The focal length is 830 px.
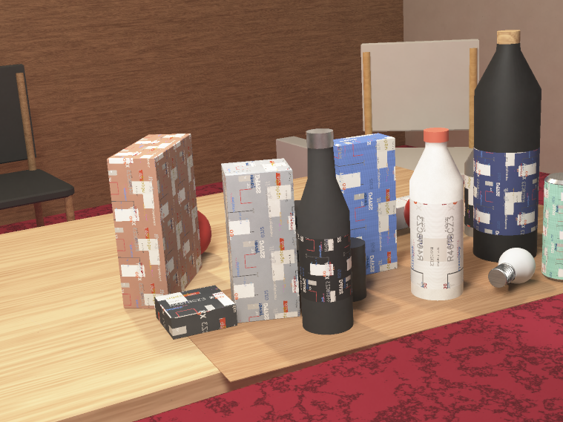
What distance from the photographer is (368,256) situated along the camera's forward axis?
1.126 metres

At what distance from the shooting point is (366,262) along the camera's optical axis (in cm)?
112.7

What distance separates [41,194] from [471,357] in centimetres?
146.0

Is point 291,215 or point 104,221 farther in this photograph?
point 104,221

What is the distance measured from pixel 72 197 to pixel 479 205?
6.309 feet

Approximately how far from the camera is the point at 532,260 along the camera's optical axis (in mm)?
1054

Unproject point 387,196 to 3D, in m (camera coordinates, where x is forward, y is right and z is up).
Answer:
(1.116, 0.142, 0.020)

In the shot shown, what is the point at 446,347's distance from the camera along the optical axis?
8.219 ft

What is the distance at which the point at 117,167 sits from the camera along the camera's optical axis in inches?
39.80

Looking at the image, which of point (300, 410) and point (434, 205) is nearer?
point (434, 205)

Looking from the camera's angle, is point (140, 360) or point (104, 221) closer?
point (140, 360)

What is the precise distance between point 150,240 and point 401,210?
45.7 cm

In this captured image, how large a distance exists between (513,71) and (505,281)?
279 mm

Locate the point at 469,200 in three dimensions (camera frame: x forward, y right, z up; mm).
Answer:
(1254, 284, 16)

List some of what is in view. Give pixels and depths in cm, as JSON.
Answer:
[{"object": "bottle", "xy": [324, 242], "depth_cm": 92.2}, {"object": "bulb", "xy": [512, 268], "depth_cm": 103.9}, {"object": "box", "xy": [155, 217], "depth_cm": 102.0}]

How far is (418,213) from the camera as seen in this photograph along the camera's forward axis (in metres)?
1.014

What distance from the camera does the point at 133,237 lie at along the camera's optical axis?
1033mm

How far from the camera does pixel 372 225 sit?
111.7cm
